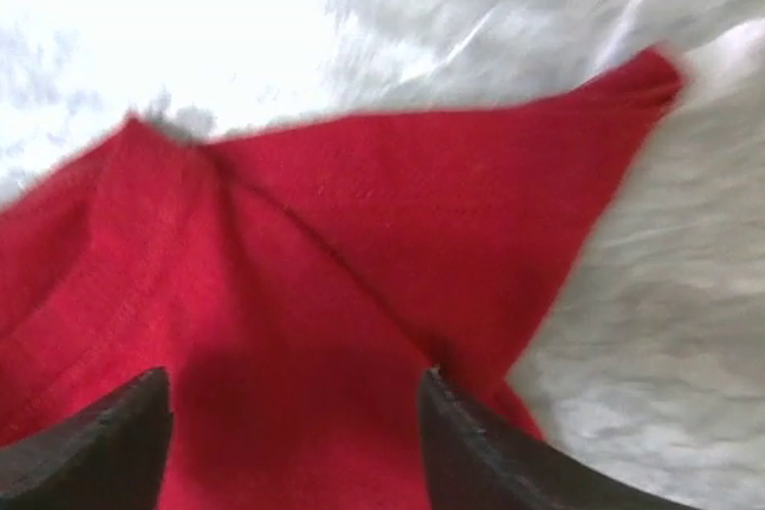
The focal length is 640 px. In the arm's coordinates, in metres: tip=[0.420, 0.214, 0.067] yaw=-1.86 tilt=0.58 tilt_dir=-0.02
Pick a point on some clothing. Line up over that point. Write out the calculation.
Clothing: pixel (296, 269)
Going straight down, the gripper lands at: (305, 362)
Gap right in the picture ≈ -0.003 m
Gap up in the picture ≈ 0.022 m
Picture right, in the arm's axes = (cos(yaw), sin(yaw)) = (cos(-1.86), sin(-1.86)) = (-0.285, -0.958)
Picture up, in the arm's axes = (-sin(yaw), cos(yaw)) = (0.958, -0.285)
Move = gap right * picture right + gap up * picture up = -0.003 * (-0.285, -0.958) + 0.022 * (0.958, -0.285) = (0.022, -0.003) m
New position = tip + move = (0.420, 0.214) + (0.022, -0.003) = (0.442, 0.211) m
Distance to move = sqrt(0.022^2 + (-0.003)^2) = 0.022 m
Already lined up (within 0.02 m)? 0.022 >= 0.02, so no
